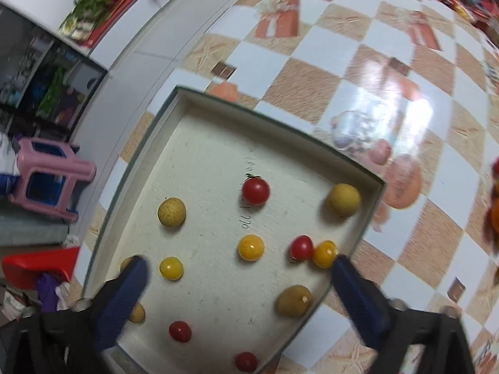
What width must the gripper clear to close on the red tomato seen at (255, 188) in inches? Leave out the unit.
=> 0.9
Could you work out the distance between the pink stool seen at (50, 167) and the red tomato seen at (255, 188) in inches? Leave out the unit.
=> 44.8
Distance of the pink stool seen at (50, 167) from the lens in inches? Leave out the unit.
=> 31.4
